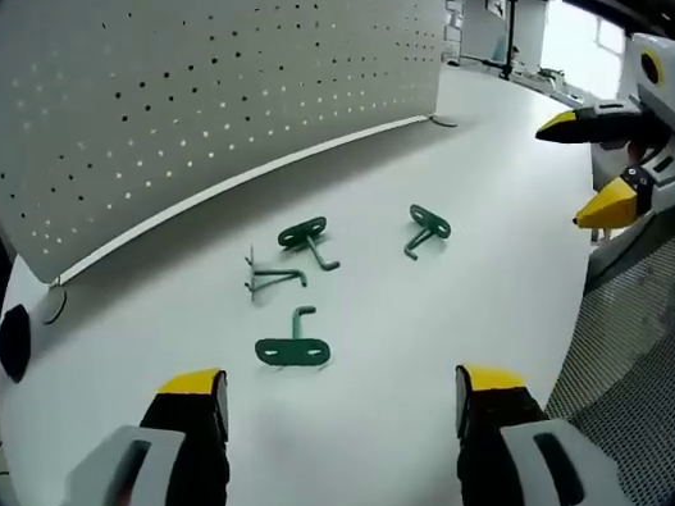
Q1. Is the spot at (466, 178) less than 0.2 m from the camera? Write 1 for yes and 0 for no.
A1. 0

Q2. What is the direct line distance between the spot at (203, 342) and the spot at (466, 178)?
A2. approximately 0.337 m

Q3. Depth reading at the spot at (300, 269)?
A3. approximately 0.214 m

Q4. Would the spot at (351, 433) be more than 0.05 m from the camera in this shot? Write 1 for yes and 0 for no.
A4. 1

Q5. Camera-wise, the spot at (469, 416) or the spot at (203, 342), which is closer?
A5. the spot at (469, 416)

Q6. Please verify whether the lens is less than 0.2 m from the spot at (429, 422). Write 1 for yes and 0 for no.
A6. 1

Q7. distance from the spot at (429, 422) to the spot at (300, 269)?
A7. approximately 0.146 m

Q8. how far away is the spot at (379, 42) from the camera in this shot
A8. approximately 0.303 m

